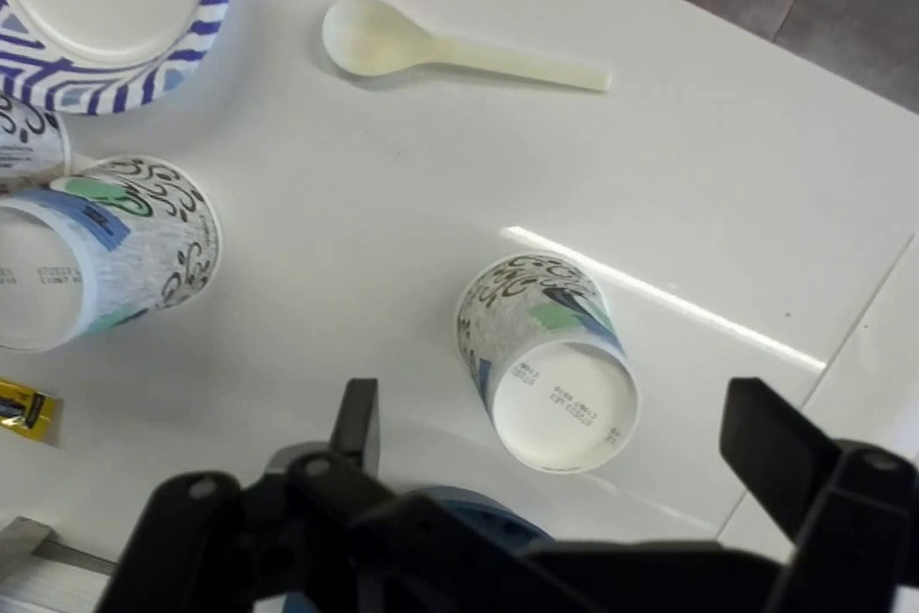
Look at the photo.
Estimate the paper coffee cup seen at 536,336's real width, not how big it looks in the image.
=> Approximately 0.061 m
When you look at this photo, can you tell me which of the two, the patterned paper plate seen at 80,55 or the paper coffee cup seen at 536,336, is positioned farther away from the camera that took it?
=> The patterned paper plate
